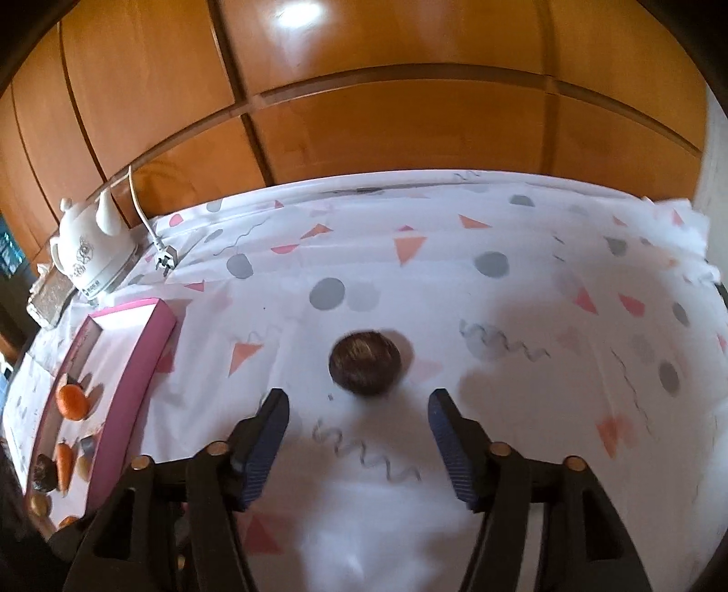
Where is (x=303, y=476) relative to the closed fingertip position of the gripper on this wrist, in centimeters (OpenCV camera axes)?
(-3.2, 5.3, 0.8)

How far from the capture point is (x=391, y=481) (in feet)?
0.426

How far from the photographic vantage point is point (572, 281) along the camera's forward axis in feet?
0.609

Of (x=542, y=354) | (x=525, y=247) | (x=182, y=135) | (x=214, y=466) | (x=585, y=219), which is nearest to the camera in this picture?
(x=214, y=466)

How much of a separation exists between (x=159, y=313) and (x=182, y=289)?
0.056m

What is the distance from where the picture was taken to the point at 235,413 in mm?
168

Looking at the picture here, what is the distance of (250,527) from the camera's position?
4.61 inches

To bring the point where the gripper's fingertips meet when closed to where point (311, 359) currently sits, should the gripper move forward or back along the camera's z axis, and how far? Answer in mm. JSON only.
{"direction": "forward", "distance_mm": 61}

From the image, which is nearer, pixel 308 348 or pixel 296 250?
pixel 308 348

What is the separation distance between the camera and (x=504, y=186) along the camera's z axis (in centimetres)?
27.4

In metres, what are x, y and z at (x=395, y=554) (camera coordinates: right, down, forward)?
(0.019, 0.118, 0.102)

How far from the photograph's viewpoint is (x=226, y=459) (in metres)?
0.068

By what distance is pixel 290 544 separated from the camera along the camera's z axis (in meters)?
0.110

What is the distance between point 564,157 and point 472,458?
383 millimetres

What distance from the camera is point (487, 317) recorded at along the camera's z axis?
0.186 meters

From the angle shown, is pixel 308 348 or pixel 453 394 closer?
pixel 453 394

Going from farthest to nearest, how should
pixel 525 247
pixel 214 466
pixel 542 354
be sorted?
1. pixel 525 247
2. pixel 542 354
3. pixel 214 466

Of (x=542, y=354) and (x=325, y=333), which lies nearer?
(x=542, y=354)

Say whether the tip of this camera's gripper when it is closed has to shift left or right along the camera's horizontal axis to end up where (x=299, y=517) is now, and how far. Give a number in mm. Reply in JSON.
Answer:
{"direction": "left", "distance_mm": 33}

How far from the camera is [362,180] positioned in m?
0.313

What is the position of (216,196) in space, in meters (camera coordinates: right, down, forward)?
(-0.225, -0.193, 0.374)

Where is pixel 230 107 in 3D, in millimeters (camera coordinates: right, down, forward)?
(-170, -281, 266)

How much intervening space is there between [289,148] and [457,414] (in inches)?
14.20

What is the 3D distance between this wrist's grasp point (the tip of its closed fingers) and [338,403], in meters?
0.043

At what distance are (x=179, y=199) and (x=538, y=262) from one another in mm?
517

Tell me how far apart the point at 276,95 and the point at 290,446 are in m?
0.373

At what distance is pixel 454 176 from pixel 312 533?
355 mm
